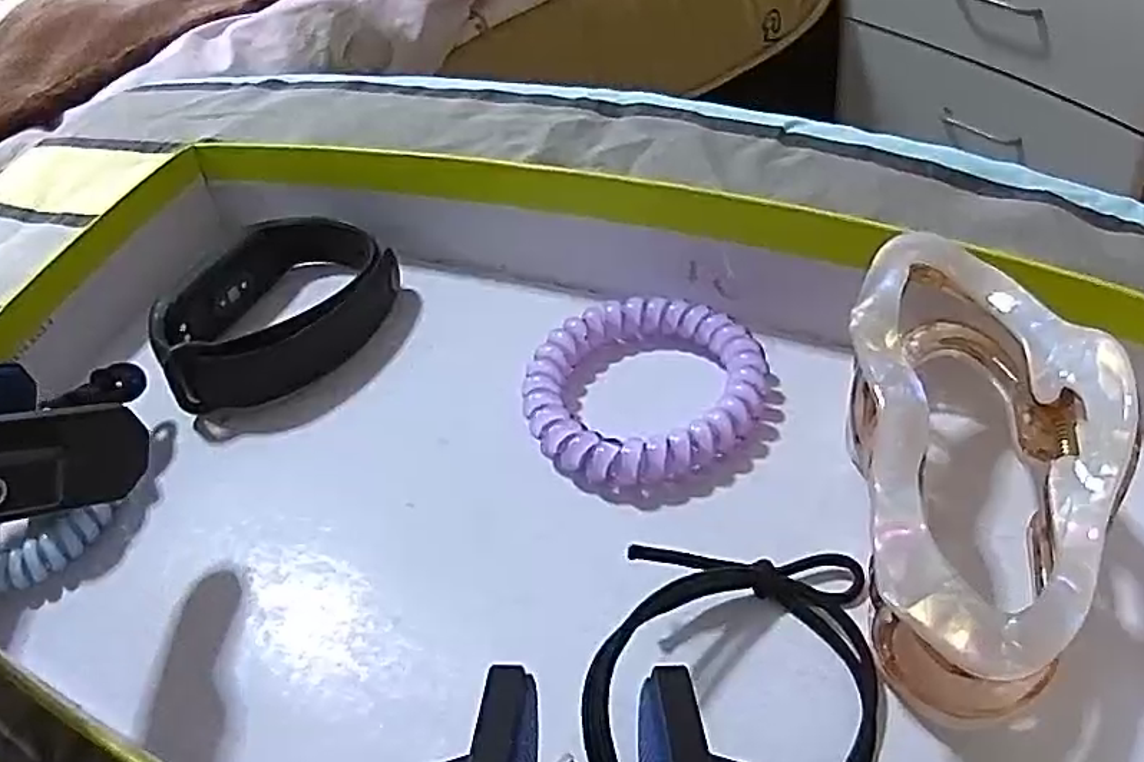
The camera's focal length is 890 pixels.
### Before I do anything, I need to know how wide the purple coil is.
About 5.2 centimeters.

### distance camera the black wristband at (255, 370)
About 19.2 centimeters.

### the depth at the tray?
About 16.2 centimeters.

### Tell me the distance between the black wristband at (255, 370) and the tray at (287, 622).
About 6.3 centimeters.

